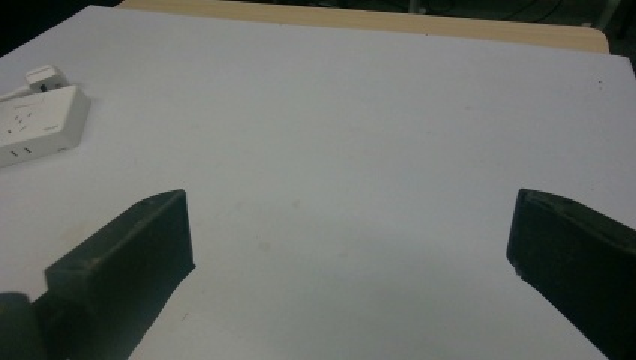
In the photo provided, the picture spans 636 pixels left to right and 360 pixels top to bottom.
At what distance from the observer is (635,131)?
0.264 metres

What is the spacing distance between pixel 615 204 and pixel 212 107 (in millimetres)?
362

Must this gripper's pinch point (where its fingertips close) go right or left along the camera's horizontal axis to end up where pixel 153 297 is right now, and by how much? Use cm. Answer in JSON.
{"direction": "left", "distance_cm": 4.6}

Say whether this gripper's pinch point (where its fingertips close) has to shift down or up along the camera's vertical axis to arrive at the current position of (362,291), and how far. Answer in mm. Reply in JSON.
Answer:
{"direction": "down", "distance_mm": 65}

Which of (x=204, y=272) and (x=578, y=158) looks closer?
(x=204, y=272)

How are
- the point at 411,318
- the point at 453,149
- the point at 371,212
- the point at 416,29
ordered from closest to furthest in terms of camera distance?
1. the point at 411,318
2. the point at 371,212
3. the point at 453,149
4. the point at 416,29

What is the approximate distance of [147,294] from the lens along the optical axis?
0.233 feet

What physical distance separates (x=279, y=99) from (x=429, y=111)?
0.154m

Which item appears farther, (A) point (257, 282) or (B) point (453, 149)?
(B) point (453, 149)

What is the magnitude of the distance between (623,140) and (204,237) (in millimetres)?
340

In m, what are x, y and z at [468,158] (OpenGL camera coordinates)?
(0.124, 0.018, -0.267)

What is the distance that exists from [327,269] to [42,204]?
269mm

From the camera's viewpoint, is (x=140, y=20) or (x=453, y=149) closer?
(x=453, y=149)

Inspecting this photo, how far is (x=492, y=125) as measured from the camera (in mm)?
287

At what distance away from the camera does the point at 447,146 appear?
0.279 meters

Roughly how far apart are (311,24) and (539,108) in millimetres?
335

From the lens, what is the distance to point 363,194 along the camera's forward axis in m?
0.258

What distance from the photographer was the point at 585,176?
0.242 metres

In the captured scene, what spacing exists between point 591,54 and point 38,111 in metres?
0.594

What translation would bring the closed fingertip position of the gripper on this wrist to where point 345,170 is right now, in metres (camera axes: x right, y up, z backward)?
(0.015, 0.014, -0.163)

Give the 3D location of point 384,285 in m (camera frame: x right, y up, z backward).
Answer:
(0.043, -0.068, -0.209)

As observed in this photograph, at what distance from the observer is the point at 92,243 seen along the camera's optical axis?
64 millimetres

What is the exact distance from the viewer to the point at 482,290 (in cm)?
20.0

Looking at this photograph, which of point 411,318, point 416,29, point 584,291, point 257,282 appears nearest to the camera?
point 584,291

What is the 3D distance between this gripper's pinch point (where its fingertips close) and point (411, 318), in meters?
0.122

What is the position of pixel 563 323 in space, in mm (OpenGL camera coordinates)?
(139, -81, -183)

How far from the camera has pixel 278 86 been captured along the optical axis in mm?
367
